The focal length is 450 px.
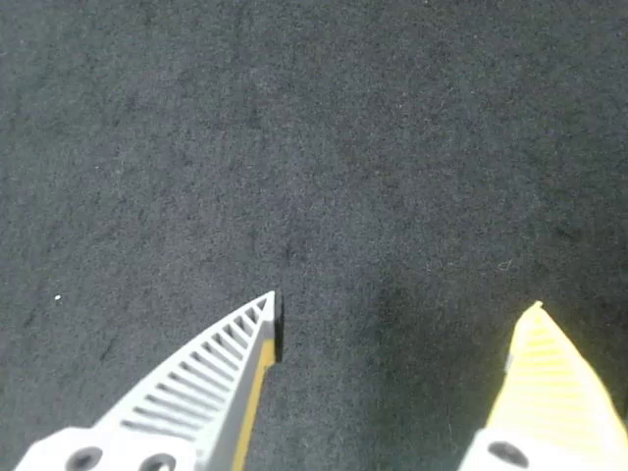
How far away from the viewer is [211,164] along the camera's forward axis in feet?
0.68

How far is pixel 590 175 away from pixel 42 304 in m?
0.24

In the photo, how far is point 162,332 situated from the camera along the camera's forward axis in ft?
0.61

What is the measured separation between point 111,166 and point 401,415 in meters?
0.17

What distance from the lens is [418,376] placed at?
6.52 inches

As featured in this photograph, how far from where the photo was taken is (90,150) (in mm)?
219

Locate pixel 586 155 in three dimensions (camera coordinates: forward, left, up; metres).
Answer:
(0.181, -0.115, 0.031)

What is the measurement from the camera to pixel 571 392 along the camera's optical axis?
0.09 m

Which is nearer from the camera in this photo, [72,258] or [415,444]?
[415,444]

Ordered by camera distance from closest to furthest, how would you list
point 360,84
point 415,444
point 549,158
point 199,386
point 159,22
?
point 199,386
point 415,444
point 549,158
point 360,84
point 159,22

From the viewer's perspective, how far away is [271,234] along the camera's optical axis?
0.628 feet

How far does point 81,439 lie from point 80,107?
0.20 meters

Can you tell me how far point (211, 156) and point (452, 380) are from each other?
139 mm

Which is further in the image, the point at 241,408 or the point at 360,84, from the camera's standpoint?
the point at 360,84

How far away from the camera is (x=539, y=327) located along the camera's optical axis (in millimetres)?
115

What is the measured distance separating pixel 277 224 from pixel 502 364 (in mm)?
103

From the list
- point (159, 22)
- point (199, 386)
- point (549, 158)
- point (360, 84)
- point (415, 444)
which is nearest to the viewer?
point (199, 386)

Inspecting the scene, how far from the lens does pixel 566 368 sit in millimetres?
98

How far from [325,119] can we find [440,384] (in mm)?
122

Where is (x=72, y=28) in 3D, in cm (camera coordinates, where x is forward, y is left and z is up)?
(24.6, 12.7, 11.1)

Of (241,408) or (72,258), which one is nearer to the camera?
(241,408)

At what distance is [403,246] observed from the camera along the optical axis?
18.1cm

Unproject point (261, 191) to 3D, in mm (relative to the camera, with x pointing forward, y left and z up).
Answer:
(198, 19, 18)
